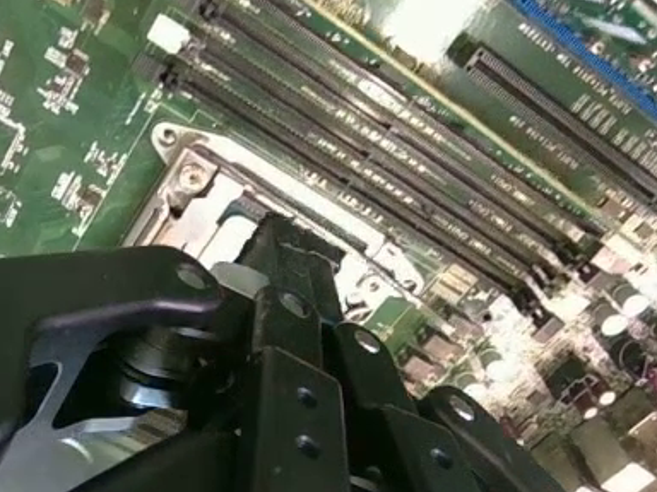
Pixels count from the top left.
**In this picture, how far from the camera is the socket seen at column 211, row 197?**
8.1 inches

**How far into the scene is pixel column 632, row 98, counting from the camera?**
8.3 inches

**Distance, the socket seen at column 211, row 197 to pixel column 632, row 98?**
4.9 inches

**Which of pixel column 485, row 412 or pixel column 132, row 193 is the shorter distance from the camera?**
Pixel column 485, row 412

**Tell me whether pixel column 36, row 31 is closer to the camera than pixel column 575, row 434. Yes or no?**
Yes

**Depth ordering question: pixel column 175, row 385 in front of pixel column 558, row 60 relative to the camera? Yes or no?**
Yes

